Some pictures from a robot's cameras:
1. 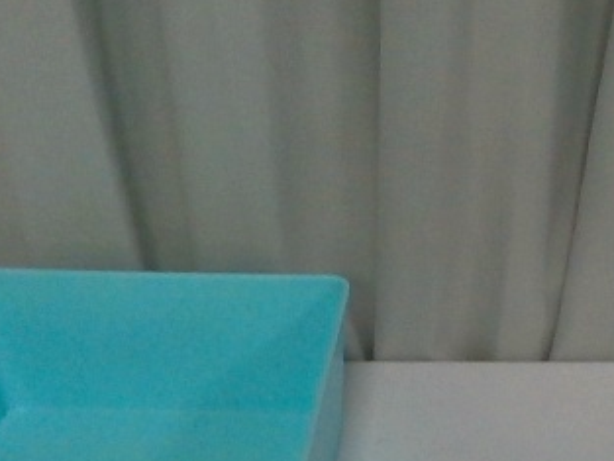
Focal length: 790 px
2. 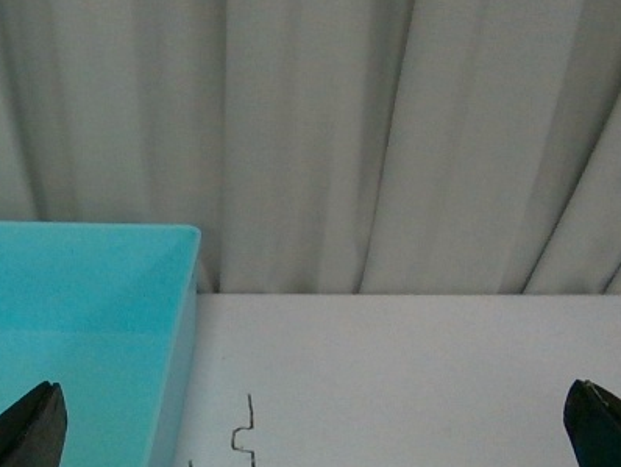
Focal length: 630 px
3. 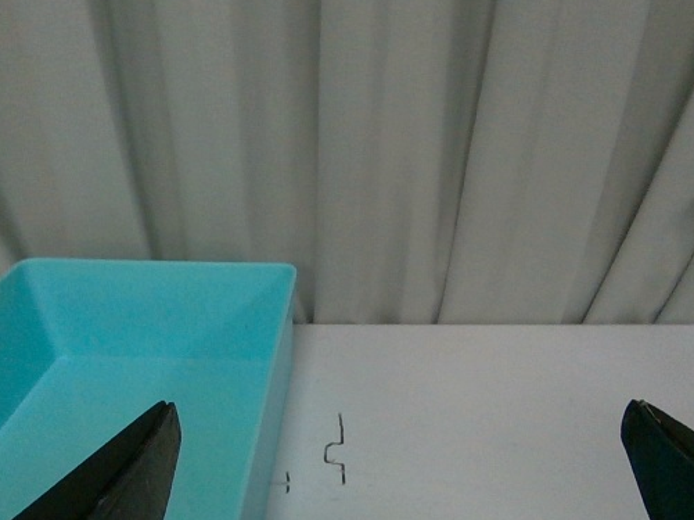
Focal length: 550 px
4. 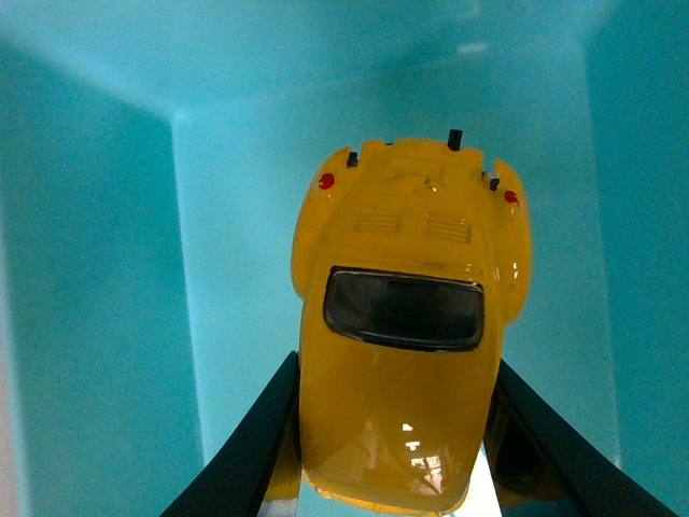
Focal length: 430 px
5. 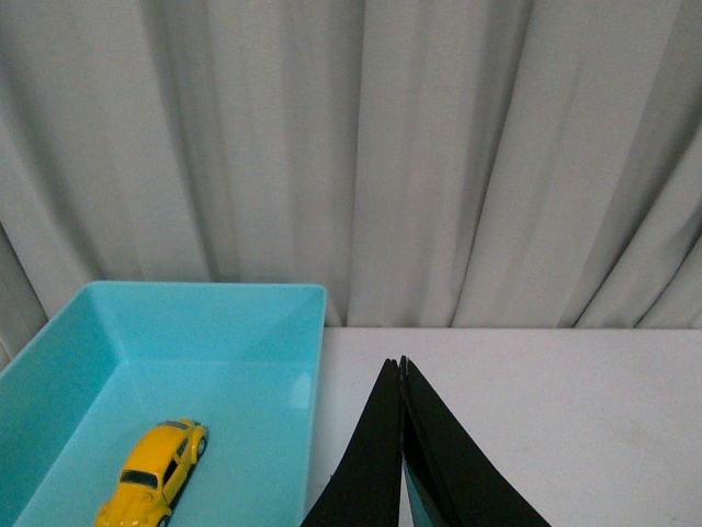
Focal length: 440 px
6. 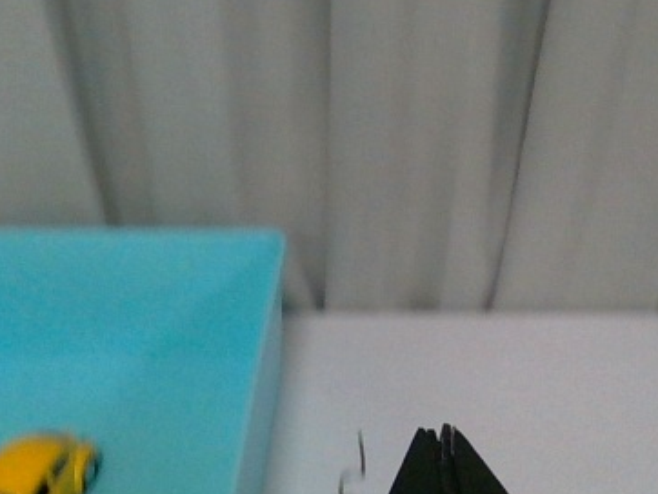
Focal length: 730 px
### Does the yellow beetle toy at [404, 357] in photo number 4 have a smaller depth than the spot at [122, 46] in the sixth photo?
Yes

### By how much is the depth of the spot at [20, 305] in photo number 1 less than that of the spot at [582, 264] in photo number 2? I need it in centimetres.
8.1 cm

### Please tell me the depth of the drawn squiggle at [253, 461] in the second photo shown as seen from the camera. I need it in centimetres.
Approximately 40.4 cm

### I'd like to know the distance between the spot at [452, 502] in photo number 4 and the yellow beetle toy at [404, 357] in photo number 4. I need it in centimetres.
Approximately 3.0 cm

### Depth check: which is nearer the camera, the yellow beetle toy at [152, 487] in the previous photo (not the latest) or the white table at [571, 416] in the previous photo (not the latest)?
The yellow beetle toy

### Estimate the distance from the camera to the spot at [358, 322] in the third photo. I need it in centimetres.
Approximately 56.9 cm

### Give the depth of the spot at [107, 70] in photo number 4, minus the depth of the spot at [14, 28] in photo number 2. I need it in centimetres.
-24.8 cm

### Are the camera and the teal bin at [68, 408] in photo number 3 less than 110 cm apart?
Yes

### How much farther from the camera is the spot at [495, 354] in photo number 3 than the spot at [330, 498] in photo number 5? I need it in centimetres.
46.5 cm

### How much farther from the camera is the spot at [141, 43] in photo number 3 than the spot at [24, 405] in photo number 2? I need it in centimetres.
34.7 cm

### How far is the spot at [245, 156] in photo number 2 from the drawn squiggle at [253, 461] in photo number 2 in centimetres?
Approximately 22.6 cm

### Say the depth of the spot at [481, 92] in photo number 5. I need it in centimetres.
Approximately 37.6 cm

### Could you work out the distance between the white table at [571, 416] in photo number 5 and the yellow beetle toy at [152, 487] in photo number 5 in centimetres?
Approximately 38.6 cm

